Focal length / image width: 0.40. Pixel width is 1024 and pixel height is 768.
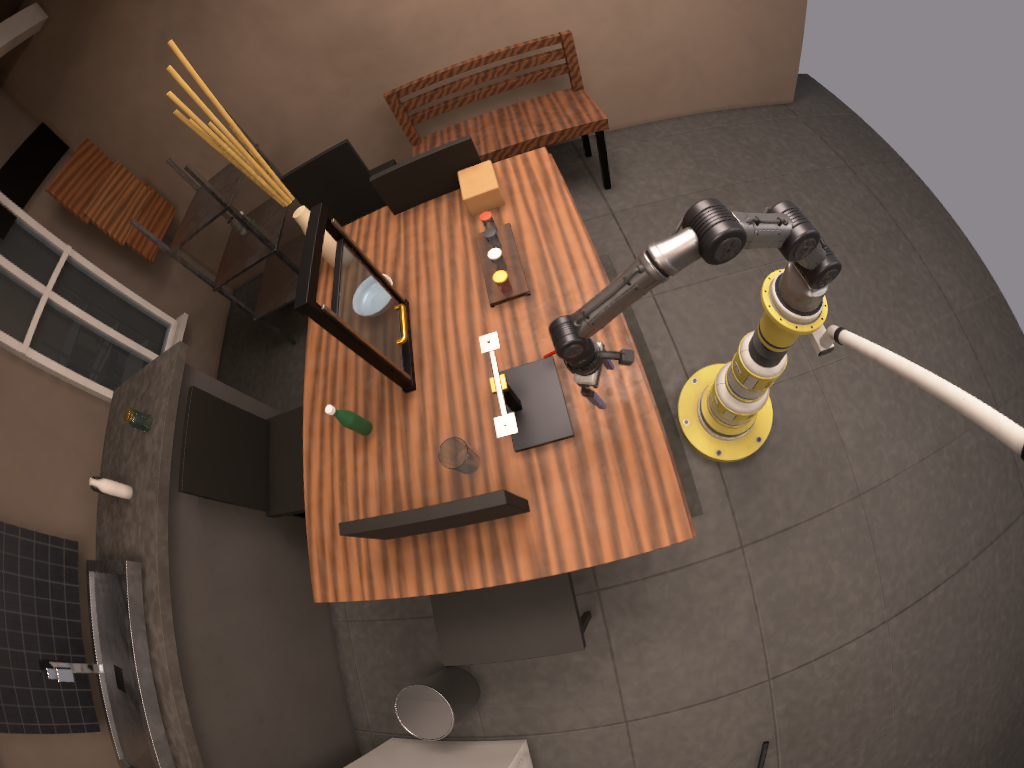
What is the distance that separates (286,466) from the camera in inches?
58.07

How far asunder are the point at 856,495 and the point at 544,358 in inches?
58.63

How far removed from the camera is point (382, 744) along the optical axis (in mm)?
1272

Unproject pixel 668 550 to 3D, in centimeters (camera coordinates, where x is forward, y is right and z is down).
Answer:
(142.8, 61.1, 65.0)

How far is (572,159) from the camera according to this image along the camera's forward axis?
7.754 feet

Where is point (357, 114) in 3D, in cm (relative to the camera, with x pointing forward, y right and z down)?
(195.5, -92.3, -161.0)

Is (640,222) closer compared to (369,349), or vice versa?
(369,349)

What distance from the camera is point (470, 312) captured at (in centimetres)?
119.4

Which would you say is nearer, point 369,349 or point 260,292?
point 369,349

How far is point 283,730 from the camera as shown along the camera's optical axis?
1049mm

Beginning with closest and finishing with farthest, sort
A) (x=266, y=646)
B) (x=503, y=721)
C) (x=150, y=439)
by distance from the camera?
(x=150, y=439) → (x=266, y=646) → (x=503, y=721)

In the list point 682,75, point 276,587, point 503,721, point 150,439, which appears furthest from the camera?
point 682,75

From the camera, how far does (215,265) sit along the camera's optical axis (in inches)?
103.49

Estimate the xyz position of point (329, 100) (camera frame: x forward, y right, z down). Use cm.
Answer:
(181.4, -106.1, -164.8)

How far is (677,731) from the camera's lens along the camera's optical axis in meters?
1.113

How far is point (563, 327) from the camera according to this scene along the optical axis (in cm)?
65.1

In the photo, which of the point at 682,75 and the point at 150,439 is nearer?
the point at 150,439

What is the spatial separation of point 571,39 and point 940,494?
113.66 inches

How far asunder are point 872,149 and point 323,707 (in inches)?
187.48

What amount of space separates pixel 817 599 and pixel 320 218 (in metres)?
2.113

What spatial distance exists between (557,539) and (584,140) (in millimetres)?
2315

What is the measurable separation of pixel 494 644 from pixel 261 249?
2022mm

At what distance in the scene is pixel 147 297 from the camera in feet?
6.550
